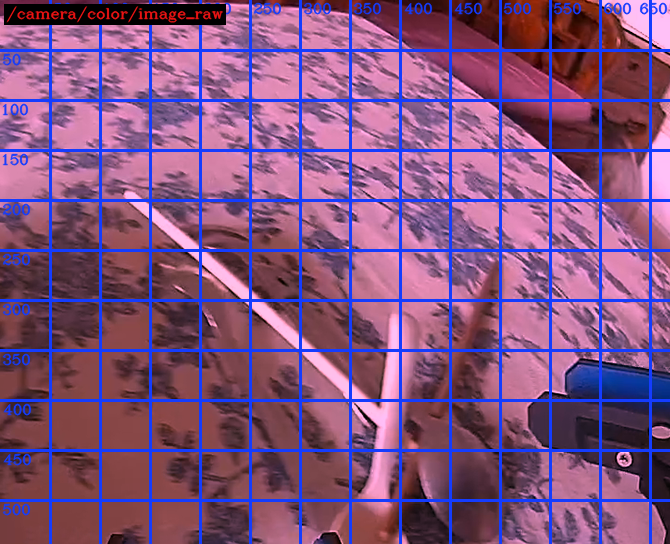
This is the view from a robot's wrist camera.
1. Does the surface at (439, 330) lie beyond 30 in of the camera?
No
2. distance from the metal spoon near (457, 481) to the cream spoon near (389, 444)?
Roughly 1.2 in
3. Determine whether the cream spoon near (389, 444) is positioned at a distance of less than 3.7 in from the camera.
No
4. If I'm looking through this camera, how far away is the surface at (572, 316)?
Roughly 13.1 in
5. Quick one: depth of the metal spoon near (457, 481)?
Roughly 8.0 in
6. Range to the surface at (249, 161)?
Roughly 13.9 in
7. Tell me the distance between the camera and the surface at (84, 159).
Roughly 12.4 in
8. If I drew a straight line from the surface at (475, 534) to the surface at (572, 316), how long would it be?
Roughly 7.0 in
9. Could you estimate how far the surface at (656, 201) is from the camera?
Roughly 66.1 in
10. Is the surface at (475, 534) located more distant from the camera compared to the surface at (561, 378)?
No
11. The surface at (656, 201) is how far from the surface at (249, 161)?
Roughly 68.5 in
